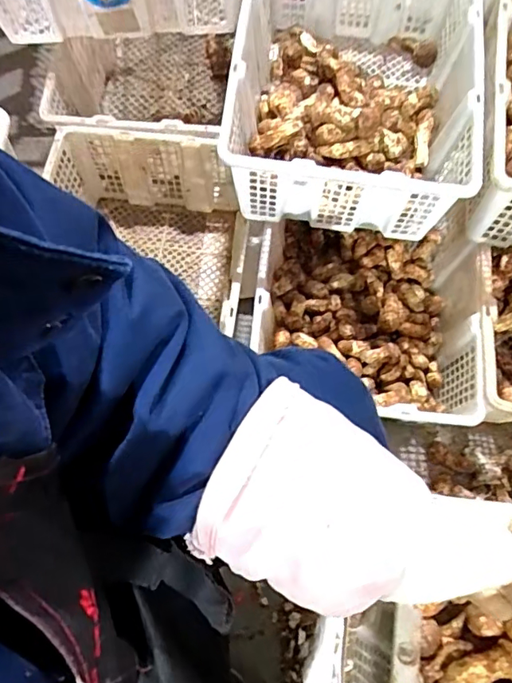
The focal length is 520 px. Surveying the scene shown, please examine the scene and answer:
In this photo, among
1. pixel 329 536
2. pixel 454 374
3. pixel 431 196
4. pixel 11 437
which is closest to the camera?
pixel 11 437

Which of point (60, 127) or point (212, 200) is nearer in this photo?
point (60, 127)

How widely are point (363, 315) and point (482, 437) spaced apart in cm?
29.4

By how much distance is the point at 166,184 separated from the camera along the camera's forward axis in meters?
1.018

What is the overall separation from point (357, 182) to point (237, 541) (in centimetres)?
53.7

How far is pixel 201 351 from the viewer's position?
302mm

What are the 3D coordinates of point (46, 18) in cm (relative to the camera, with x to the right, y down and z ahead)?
(-37.1, -57.0, 95.0)

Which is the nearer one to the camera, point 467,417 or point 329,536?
point 329,536

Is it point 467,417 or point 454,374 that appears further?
point 454,374

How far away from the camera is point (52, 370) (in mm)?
226

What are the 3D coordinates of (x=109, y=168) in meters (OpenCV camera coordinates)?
(-0.279, -0.327, 1.003)

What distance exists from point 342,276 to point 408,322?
13.8cm

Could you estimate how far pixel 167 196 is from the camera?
3.419 ft

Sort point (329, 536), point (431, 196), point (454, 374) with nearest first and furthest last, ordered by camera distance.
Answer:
point (329, 536) < point (431, 196) < point (454, 374)

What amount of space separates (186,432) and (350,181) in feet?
1.679

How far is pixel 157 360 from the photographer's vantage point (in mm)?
288

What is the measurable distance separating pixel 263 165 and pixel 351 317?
0.955ft

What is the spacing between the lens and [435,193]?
69.9 centimetres

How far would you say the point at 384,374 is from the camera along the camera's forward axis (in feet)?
2.778

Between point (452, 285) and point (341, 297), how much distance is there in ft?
0.658

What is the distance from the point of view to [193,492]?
1.003ft

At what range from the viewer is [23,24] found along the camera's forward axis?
3.232ft

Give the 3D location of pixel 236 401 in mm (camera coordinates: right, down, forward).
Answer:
(-11, 36, 307)
